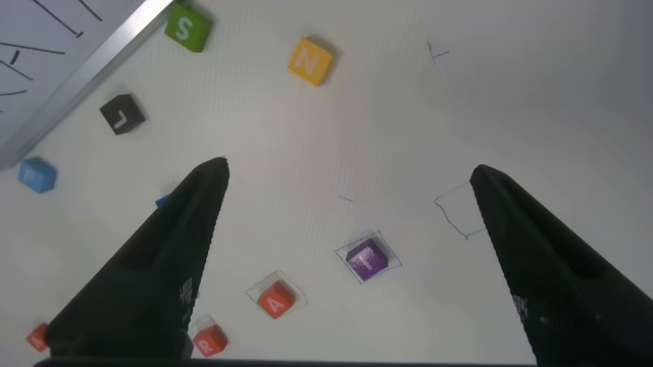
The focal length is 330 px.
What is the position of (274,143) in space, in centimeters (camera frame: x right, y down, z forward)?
(-4.6, -4.1, 31.3)

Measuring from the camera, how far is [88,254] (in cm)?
41.1

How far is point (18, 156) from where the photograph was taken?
373 millimetres

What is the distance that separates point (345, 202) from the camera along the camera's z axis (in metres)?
0.320

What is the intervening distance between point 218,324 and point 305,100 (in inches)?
11.53

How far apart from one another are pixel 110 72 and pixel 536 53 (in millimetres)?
377

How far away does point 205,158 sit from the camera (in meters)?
0.333

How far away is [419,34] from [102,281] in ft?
0.874

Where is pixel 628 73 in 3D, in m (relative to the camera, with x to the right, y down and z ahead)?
(0.224, -0.084, 0.242)

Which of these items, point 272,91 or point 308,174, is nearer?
point 272,91

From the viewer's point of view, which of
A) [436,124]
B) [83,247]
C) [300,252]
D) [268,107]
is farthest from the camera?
[83,247]

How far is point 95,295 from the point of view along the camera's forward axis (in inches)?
2.78

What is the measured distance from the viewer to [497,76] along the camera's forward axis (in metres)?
0.260

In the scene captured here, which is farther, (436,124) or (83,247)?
(83,247)

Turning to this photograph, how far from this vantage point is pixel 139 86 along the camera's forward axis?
32.0cm

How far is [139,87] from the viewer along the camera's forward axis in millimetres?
321

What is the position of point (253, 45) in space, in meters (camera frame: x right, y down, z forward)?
(-0.061, -0.123, 0.287)

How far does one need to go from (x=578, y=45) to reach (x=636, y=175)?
0.116m

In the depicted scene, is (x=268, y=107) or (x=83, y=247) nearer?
(x=268, y=107)

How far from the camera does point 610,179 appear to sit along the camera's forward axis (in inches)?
10.54

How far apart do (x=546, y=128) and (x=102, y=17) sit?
14.91 inches

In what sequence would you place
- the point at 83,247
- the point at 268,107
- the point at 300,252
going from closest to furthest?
the point at 268,107, the point at 300,252, the point at 83,247

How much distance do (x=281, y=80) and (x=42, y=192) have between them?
314mm
